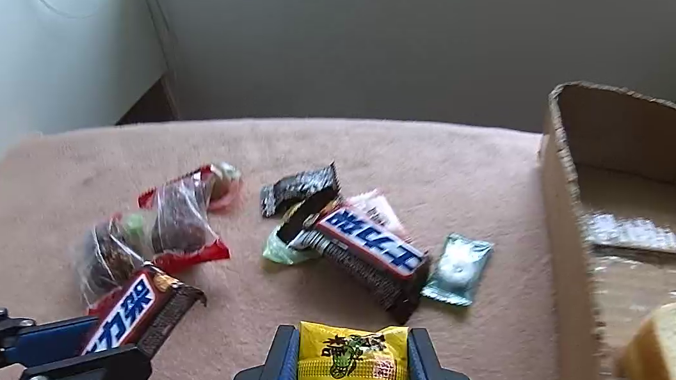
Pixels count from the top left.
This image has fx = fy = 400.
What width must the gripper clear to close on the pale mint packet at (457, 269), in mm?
Probably around 26 mm.

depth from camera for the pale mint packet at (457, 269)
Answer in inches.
About 8.0 in from the camera.

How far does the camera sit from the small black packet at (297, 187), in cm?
About 24.8 cm.

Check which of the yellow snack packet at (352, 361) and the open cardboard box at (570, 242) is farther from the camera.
The open cardboard box sits farther back.

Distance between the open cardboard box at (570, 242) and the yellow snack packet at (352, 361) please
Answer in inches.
Somewhere around 4.4 in.

